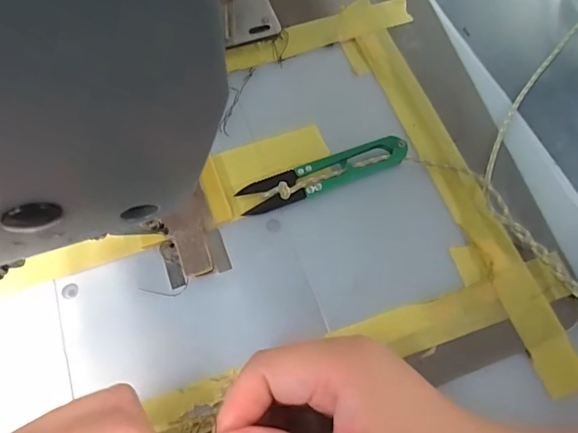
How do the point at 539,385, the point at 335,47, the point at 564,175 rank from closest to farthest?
the point at 539,385 → the point at 564,175 → the point at 335,47

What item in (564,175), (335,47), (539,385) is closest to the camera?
(539,385)

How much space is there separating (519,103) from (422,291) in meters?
0.154

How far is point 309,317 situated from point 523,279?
4.78 inches

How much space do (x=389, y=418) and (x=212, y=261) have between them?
12.8cm

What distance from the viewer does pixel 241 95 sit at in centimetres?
29.8

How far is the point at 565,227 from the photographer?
0.868ft

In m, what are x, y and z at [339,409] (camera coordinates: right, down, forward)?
(0.018, 0.070, 0.163)

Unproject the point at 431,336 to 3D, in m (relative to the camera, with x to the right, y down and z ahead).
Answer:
(0.075, 0.063, 0.236)

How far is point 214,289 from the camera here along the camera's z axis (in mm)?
246

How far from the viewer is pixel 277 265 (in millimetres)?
253

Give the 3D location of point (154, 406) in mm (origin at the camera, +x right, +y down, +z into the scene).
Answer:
(-66, 93, 218)

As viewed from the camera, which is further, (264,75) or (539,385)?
(264,75)

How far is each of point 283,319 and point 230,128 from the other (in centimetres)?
12.6

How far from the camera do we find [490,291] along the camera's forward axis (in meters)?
0.246

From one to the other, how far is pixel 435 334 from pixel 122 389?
15.4 cm

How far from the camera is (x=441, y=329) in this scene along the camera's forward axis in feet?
0.779

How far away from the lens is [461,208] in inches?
10.50

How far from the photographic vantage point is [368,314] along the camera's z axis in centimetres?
24.0

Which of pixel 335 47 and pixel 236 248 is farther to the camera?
pixel 335 47

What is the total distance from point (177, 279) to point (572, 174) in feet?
0.814

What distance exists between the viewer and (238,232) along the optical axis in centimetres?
25.9
